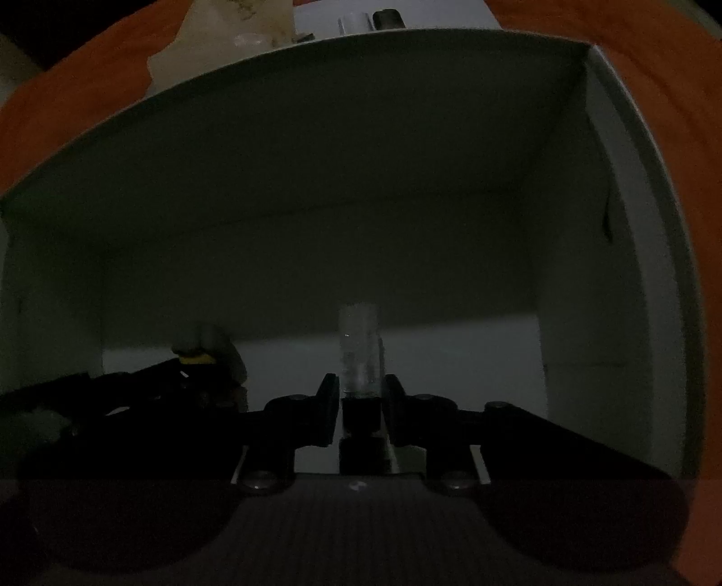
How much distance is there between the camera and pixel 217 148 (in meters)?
0.142

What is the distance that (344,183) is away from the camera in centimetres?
19.3

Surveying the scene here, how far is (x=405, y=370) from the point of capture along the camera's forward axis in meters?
0.203

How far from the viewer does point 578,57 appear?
0.086 meters

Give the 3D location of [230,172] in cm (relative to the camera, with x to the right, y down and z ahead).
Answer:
(-7.3, -7.4, 16.5)

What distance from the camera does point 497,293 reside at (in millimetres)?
204

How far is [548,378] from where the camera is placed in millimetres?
185

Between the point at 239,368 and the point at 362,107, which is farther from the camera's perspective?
the point at 239,368

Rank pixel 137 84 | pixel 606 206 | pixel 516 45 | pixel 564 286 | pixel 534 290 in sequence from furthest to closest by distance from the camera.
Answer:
pixel 137 84 > pixel 534 290 > pixel 564 286 > pixel 606 206 > pixel 516 45

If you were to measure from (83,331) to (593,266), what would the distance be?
1.154 feet

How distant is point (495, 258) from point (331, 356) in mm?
123

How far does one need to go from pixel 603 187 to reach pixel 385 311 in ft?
0.473

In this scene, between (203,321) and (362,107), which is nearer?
(362,107)

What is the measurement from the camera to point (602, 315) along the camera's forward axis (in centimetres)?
12.4

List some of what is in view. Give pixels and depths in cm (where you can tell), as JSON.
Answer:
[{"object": "box walls", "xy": [586, 203], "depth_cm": 12.4}, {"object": "clear vial", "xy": [358, 352]}]

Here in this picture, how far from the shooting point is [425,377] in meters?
0.201

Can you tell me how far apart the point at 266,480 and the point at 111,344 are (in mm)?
270

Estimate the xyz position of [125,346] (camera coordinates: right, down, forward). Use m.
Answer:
(-0.200, 0.033, 0.234)
